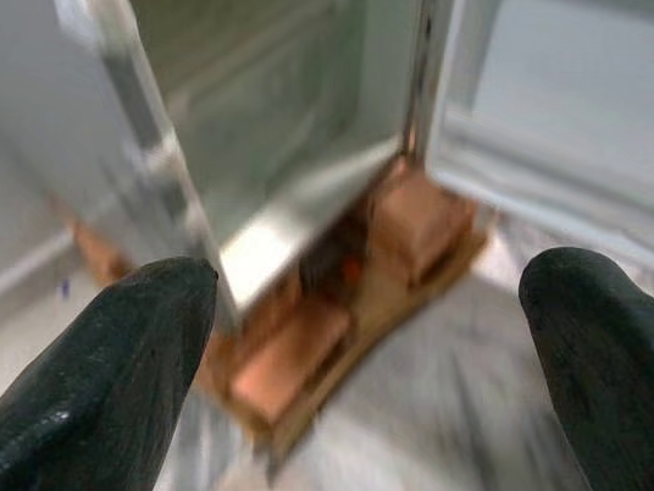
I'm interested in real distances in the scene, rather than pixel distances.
Operator: distance pixel (652, 364) and pixel (181, 301)
Roughly is fine.
Robot: Roughly 7 centimeters
Operator: How far do you reckon pixel (365, 448) is from pixel (359, 321)? Roughly is fine.
Robot: Roughly 20 centimeters
Operator: Tell me how much more distant pixel (365, 448) is than pixel (652, 364). Roughly is fine.
Robot: Roughly 70 centimeters
Operator: What's the range from the camera to pixel (359, 321)? Roughly is fine.
Robot: Roughly 83 centimeters
Operator: how far away is pixel (181, 301) from the camera in this shot
Roughly is fine.
Robot: Roughly 8 centimeters
Operator: Measure how far pixel (65, 4) and pixel (420, 104) are from each other. Roughly is fine.
Robot: Roughly 49 centimeters
Operator: What's the range from the camera to pixel (65, 4)? Roughly is fine.
Robot: Roughly 29 centimeters
